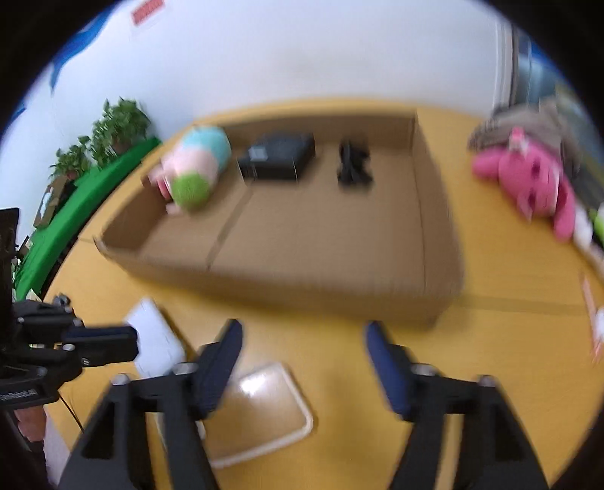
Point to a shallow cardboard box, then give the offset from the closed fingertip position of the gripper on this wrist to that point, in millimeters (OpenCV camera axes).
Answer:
(340,287), offset (23, -19, 19)

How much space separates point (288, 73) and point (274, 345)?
0.93 m

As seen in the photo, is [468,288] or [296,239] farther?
[296,239]

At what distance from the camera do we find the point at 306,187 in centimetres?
34.1

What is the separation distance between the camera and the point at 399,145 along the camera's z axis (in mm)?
362

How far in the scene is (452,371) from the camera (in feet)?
0.53

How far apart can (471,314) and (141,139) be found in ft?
5.13

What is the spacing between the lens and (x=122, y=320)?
0.812 feet

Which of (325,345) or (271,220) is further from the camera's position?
(271,220)

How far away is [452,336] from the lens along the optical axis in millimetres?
181

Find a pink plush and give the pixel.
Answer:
(529,177)

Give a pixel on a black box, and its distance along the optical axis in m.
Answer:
(277,155), 0.333 m

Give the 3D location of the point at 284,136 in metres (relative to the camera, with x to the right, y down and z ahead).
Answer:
(-0.034, -0.224, 0.376)

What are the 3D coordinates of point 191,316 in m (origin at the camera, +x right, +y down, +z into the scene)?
(-0.129, 0.066, 0.240)

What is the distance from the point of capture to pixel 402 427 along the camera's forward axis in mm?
142

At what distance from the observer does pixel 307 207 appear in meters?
0.31

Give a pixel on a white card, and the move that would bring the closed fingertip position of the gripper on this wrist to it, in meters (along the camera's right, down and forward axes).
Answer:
(159,340), offset (-0.152, 0.048, 0.069)

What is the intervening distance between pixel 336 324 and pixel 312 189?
0.686 feet

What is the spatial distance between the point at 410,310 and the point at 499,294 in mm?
145

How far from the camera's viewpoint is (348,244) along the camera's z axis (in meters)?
0.26

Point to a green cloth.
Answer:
[86,177]

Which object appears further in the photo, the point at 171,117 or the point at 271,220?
the point at 171,117
